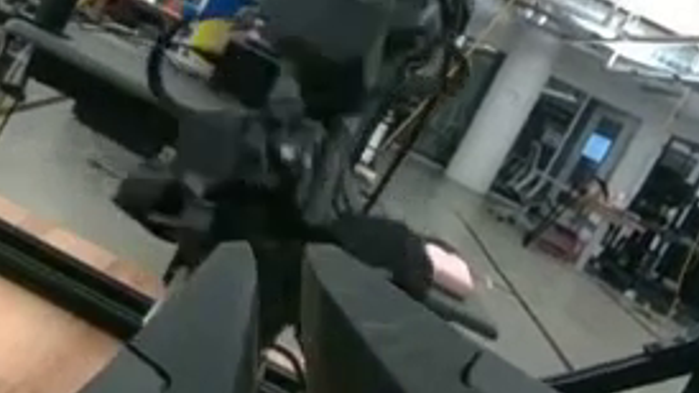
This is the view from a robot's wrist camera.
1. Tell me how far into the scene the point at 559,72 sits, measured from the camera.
The camera is 5.141 metres from the point at 559,72.
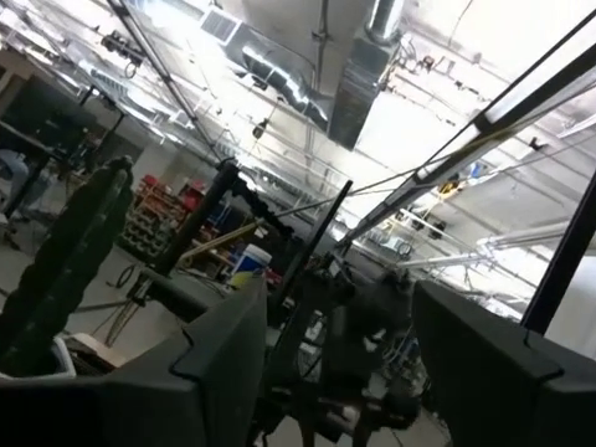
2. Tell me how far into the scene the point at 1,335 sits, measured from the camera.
The camera is 0.384 metres from the point at 1,335.
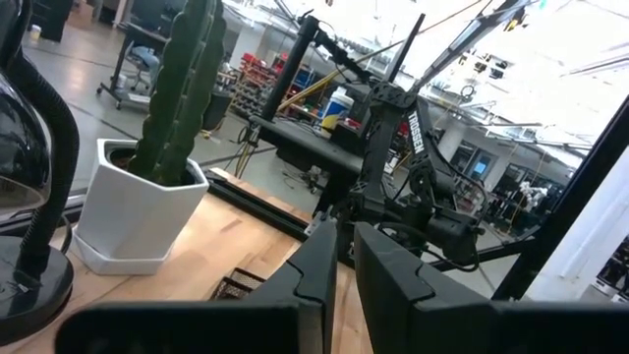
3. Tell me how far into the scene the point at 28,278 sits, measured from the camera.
The camera is 0.309 metres from the point at 28,278.
